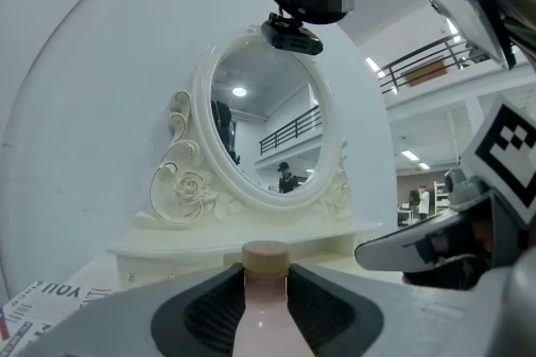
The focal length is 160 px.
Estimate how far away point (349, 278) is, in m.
0.079
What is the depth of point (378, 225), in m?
0.486
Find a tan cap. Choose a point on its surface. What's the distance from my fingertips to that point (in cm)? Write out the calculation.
Where the fingertips would meet: at (276, 260), depth ≈ 11.0 cm
Tan cap: at (266, 256), depth ≈ 9.8 cm
Forward = object depth − fingertip depth = 9.8 − 11.0 = -1.2 cm
Right of the fingertips ≈ -0.7 cm
Down from the fingertips ≈ -0.8 cm
Distance = √(forward² + right² + down²) = √((-1.2)² + (-0.7)² + (-0.8)²) = 1.6 cm
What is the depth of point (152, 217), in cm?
29.6
